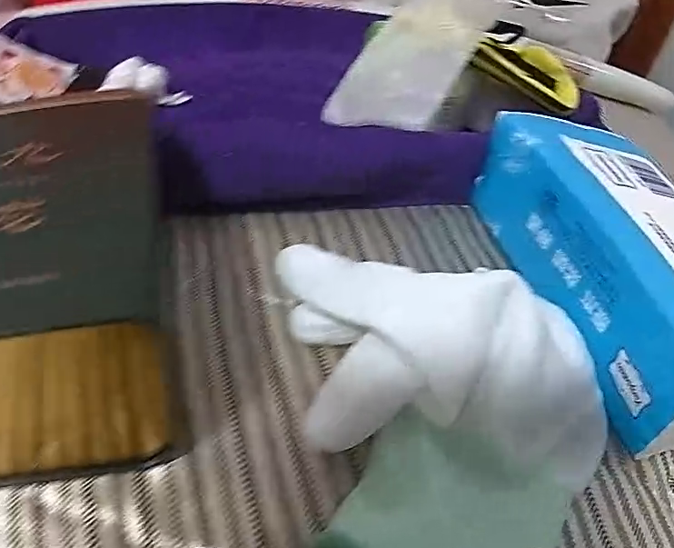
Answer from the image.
What's the z-distance of point [124, 499] from the camera in cm? -> 13.9 centimetres
What's the z-distance of point [4, 315] from the camera in cm? -> 10.3 centimetres
What's the z-distance of point [473, 24] from the camera in cm? -> 25.2 centimetres
